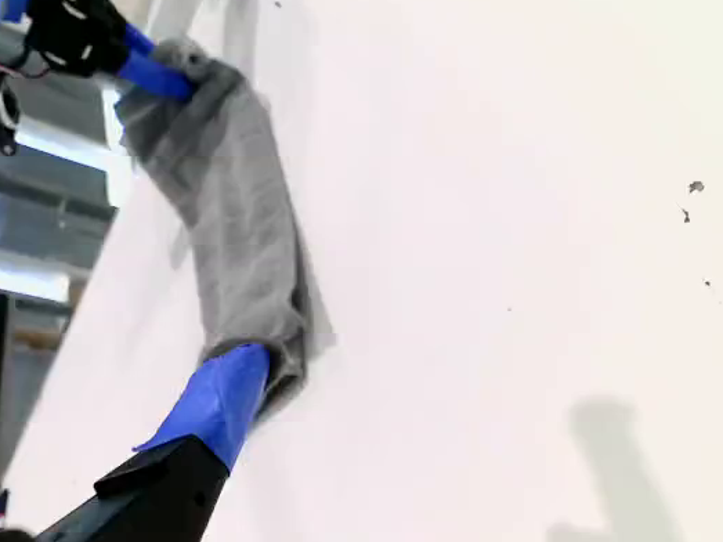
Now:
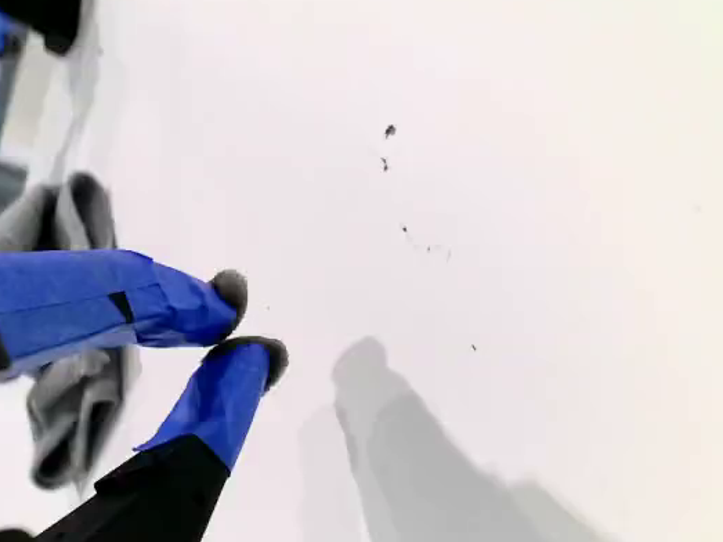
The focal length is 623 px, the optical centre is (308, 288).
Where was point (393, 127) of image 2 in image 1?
[700, 184]
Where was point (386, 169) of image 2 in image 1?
[687, 220]
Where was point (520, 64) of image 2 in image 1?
out of view
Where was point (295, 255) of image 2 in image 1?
[553, 273]
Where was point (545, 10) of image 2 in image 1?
out of view
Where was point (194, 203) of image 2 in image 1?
[411, 191]
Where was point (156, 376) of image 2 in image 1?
[349, 342]
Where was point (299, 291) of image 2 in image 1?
[557, 308]
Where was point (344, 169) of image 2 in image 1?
[630, 208]
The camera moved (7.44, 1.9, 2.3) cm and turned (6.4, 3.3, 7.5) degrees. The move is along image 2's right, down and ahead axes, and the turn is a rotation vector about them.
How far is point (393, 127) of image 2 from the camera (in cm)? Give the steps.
Match in image 1: (700, 184)
Lens distortion: small
Corrected for the turn = (700, 184) rotated by (-6.4, -3.3, -7.5) degrees = (634, 211)
Disparity in x = 634 − 393 = 241 px
Pixels from centre = 634 − 308 = 326 px
Depth = (focal length × move right − pixels from centre × move ahead) / disparity = (623 × 7.44 − 326 × 2.3) / 241 = (4635.12 − 749.8) / 241 = 3885.32 / 241 = 16.1 cm
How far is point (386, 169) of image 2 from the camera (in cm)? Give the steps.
Match in image 1: (687, 220)
Lens distortion: small
Corrected for the turn = (687, 220) rotated by (-6.4, -3.3, -7.5) degrees = (629, 246)
Disparity in x = 629 − 386 = 243 px
Pixels from centre = 629 − 308 = 321 px
Depth = (focal length × move right − pixels from centre × move ahead) / disparity = (623 × 7.44 − 321 × 2.3) / 243 = (4635.12 − 738.3) / 243 = 3896.82 / 243 = 16.0 cm
